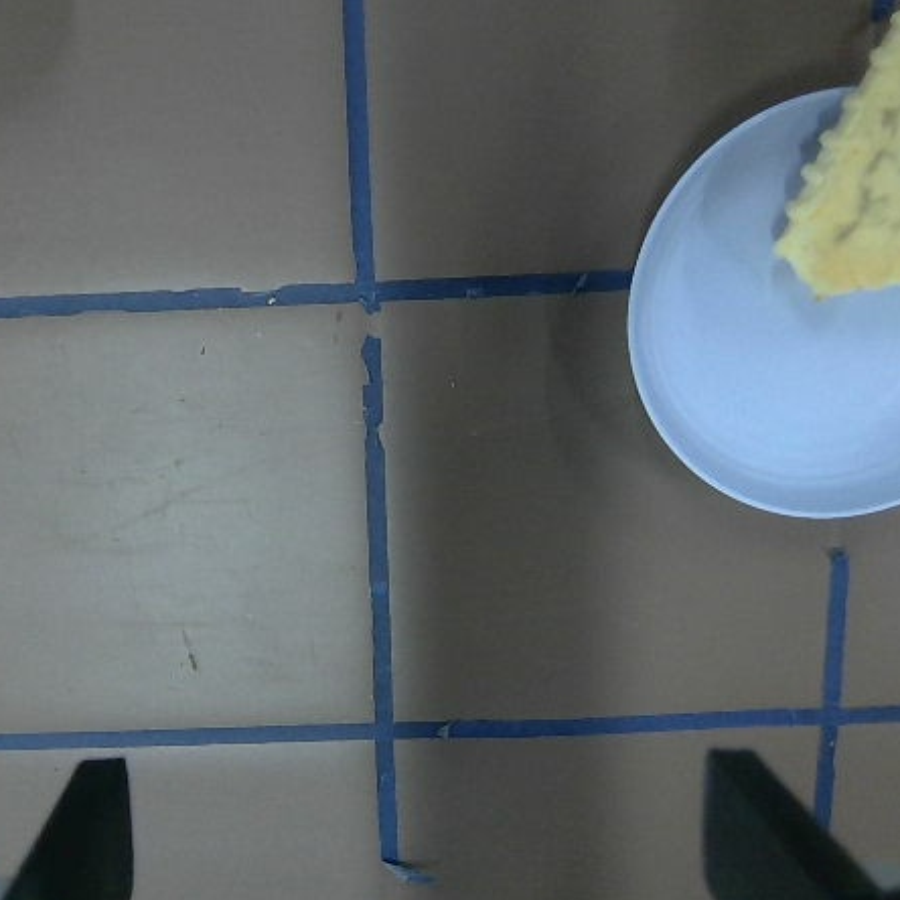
**sideways and vertical correction to aim the gripper at the plate at (x=832, y=406)?**
234mm right, 41mm up

**Give the along-axis distance from the fingertip plane to the plate at (x=832, y=406).**
about 311mm

